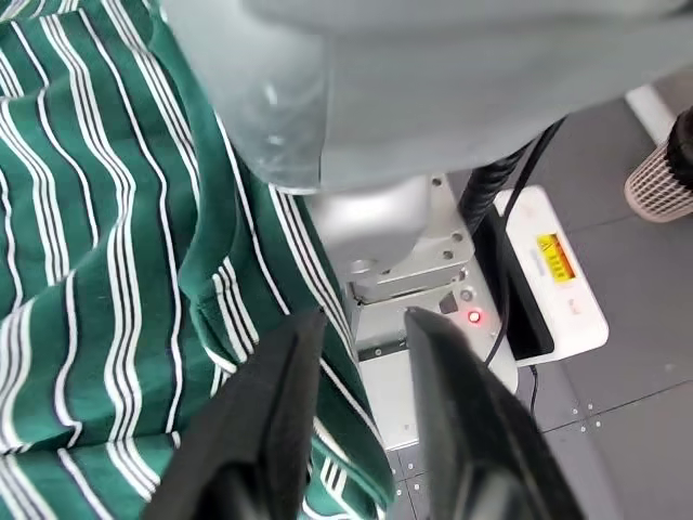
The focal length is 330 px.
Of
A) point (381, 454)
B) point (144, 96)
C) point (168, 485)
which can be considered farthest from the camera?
point (144, 96)

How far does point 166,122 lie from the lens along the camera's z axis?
0.18 m

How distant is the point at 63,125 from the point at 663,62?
254mm

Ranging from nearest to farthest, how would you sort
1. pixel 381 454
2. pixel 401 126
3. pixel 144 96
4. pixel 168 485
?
pixel 168 485 → pixel 401 126 → pixel 381 454 → pixel 144 96

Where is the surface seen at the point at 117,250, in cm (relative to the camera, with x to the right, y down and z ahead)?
(-10.8, -1.4, 15.0)

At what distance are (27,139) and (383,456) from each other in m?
0.24

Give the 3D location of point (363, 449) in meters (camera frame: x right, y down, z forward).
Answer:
(0.004, 0.065, 0.128)

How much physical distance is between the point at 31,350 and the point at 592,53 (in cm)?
20.9

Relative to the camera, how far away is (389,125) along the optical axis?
0.07 metres

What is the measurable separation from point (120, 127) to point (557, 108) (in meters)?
0.21

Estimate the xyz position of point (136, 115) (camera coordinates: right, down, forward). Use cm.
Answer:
(-11.9, -9.2, 18.0)

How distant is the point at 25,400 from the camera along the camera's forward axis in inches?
5.15

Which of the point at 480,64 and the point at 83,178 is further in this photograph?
the point at 83,178

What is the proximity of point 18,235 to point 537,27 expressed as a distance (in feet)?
0.76

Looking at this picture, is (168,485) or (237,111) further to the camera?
(237,111)

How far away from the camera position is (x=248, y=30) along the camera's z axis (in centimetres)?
5.6

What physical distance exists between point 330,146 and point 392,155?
1.7 cm

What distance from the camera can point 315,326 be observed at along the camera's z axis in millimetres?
88

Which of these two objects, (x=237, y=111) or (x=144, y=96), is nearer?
(x=237, y=111)

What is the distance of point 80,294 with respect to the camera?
144 mm

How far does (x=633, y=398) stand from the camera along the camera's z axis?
0.75m

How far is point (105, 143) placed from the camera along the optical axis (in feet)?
0.57

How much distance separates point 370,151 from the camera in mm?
80
